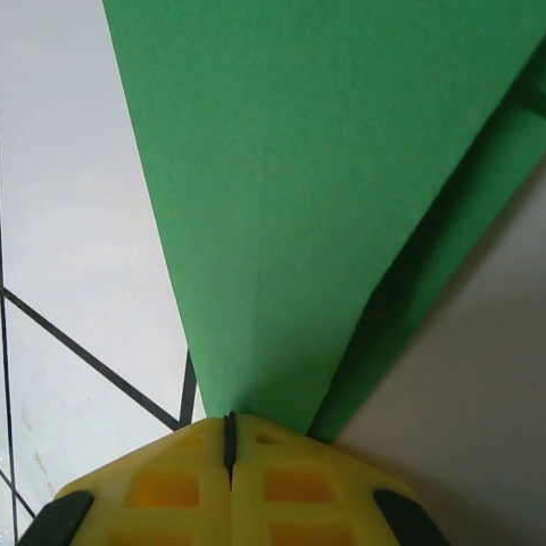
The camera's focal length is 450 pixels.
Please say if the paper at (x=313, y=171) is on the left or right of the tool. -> right
